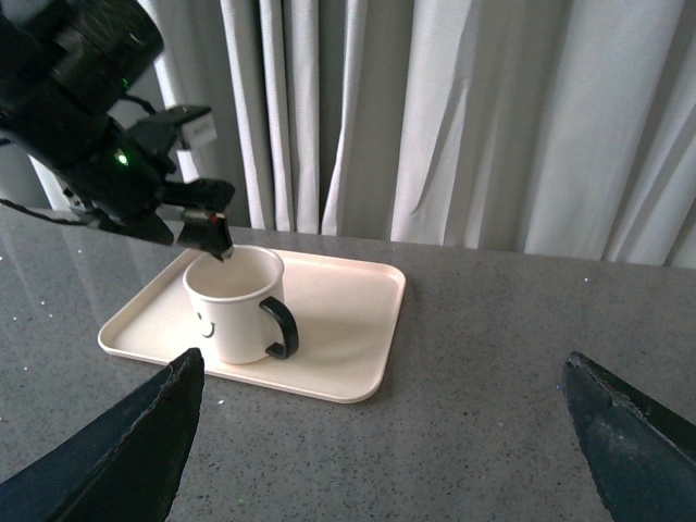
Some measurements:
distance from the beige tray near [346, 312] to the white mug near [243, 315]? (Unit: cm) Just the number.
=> 14.7
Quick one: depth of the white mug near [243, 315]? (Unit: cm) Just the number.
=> 38.5
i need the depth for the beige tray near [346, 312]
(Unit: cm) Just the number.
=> 50.1
